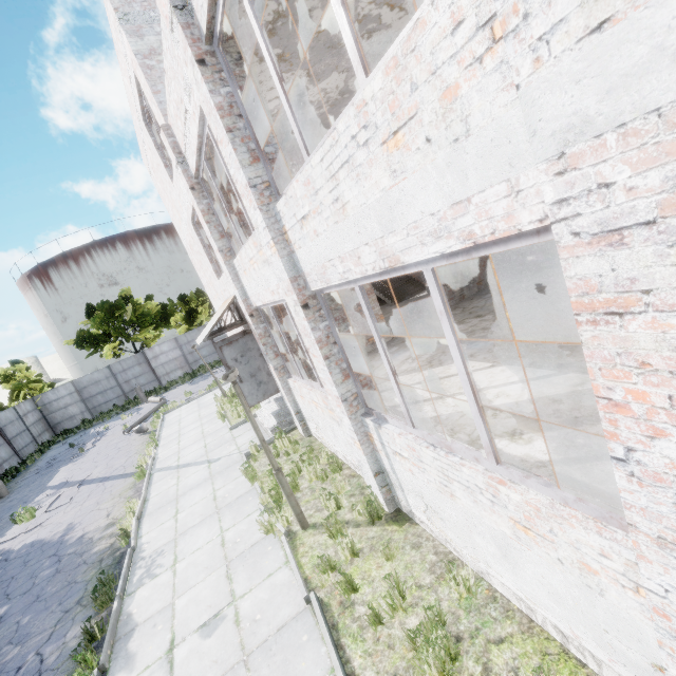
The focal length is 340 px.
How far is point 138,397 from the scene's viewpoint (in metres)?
26.6

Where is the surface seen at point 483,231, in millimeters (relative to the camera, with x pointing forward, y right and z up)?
(2125, 913, 667)

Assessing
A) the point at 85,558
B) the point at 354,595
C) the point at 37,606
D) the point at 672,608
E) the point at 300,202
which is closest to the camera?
the point at 672,608

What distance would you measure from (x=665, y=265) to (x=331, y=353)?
4349 mm

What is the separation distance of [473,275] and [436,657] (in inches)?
483

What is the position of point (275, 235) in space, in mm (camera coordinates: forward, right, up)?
(4953, -921, 1509)

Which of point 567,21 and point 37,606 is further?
point 37,606

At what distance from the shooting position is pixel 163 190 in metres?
14.9

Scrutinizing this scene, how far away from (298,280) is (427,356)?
16.6 ft

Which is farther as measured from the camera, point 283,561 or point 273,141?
point 283,561

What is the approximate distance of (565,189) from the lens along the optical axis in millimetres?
1457

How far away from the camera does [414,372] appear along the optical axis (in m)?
8.30

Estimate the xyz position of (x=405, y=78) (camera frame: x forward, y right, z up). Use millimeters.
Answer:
(2125, 422, 1630)

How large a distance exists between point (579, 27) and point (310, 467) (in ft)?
25.8

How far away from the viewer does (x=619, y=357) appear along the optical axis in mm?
1567

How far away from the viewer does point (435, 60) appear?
1907mm

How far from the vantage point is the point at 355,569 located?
5152mm

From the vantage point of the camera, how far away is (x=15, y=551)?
1041cm

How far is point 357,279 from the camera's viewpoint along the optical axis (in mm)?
3971

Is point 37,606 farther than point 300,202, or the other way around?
point 37,606

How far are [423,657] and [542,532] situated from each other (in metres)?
1.83

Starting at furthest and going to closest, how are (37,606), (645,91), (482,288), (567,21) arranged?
(482,288) → (37,606) → (567,21) → (645,91)

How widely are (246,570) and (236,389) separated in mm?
3256
